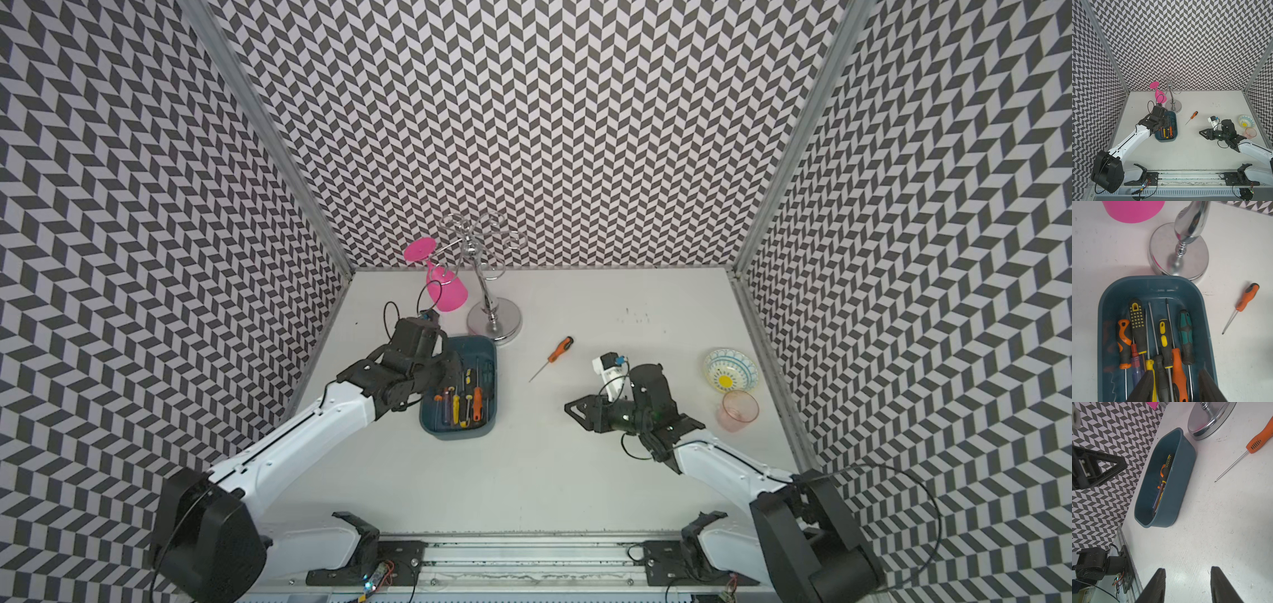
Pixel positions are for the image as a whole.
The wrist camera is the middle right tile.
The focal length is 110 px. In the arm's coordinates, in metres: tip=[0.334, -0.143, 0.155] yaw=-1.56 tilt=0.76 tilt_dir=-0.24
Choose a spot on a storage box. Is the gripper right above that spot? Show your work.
Storage box: pixel (1149, 282)
Where the gripper would land: (1155, 354)
Offset right in the picture ≈ -0.016 m
Offset up in the picture ≈ 0.115 m
Picture right, in the arm's axes = (cos(yaw), sin(yaw)) = (cos(-1.56), sin(-1.56)) = (0.011, -1.000)
Picture up, in the arm's axes = (-sin(yaw), cos(yaw)) = (1.000, 0.011)
Move = offset right × picture right + offset up × picture up = -0.016 × (0.011, -1.000) + 0.115 × (1.000, 0.011) = (0.115, 0.017) m
Target = tip + move = (0.334, -0.143) + (0.115, 0.017) = (0.449, -0.126) m
Distance to move = √(0.115² + 0.017²) = 0.116 m
Lined up (within 0.02 m)? 0.116 ≥ 0.02, so no
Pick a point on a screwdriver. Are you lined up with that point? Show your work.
Screwdriver: pixel (1246, 298)
Where the gripper would land: (1155, 354)
Offset right in the picture ≈ 0.226 m
Offset up in the picture ≈ 0.119 m
Picture right, in the arm's axes = (cos(yaw), sin(yaw)) = (cos(-1.56), sin(-1.56)) = (0.011, -1.000)
Picture up, in the arm's axes = (-sin(yaw), cos(yaw)) = (1.000, 0.011)
Move = offset right × picture right + offset up × picture up = 0.226 × (0.011, -1.000) + 0.119 × (1.000, 0.011) = (0.121, -0.225) m
Target = tip + move = (0.334, -0.143) + (0.121, -0.225) = (0.455, -0.368) m
Distance to move = √(0.121² + (-0.225)²) = 0.255 m
Lined up (within 0.02 m)? 0.255 ≥ 0.02, so no
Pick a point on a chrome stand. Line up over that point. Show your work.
Chrome stand: pixel (1160, 249)
Where the gripper would land: (1155, 354)
Offset right in the picture ≈ 0.006 m
Offset up in the picture ≈ 0.210 m
Picture right, in the arm's axes = (cos(yaw), sin(yaw)) = (cos(-1.56), sin(-1.56)) = (0.011, -1.000)
Picture up, in the arm's axes = (-sin(yaw), cos(yaw)) = (1.000, 0.011)
Move = offset right × picture right + offset up × picture up = 0.006 × (0.011, -1.000) + 0.210 × (1.000, 0.011) = (0.210, -0.004) m
Target = tip + move = (0.334, -0.143) + (0.210, -0.004) = (0.544, -0.147) m
Distance to move = √(0.210² + (-0.004)²) = 0.210 m
Lined up before moving (within 0.02 m)? 0.210 ≥ 0.02, so no
